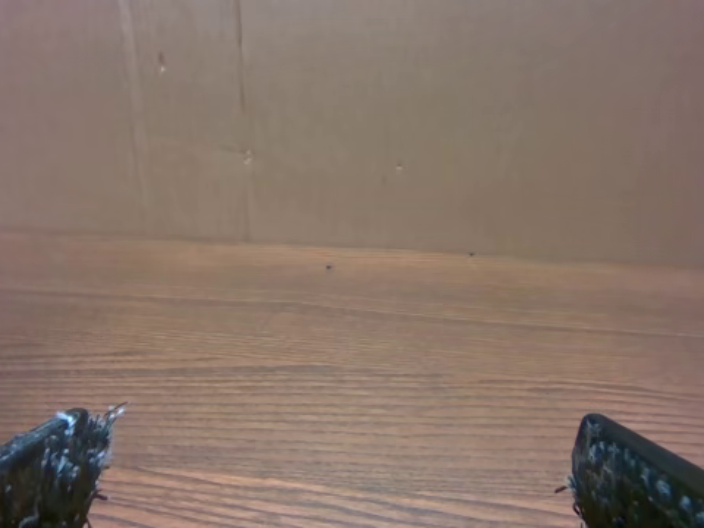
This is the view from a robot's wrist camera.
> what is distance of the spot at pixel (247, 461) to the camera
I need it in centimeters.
Depth: 31.7cm.
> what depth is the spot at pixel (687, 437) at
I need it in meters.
Estimated at 0.348m.
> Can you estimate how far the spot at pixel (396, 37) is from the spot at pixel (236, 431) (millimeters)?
approx 442mm
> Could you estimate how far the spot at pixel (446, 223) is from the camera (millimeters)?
I'd estimate 620mm.
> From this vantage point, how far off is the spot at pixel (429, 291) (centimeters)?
About 53.6cm.
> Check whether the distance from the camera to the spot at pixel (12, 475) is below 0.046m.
no
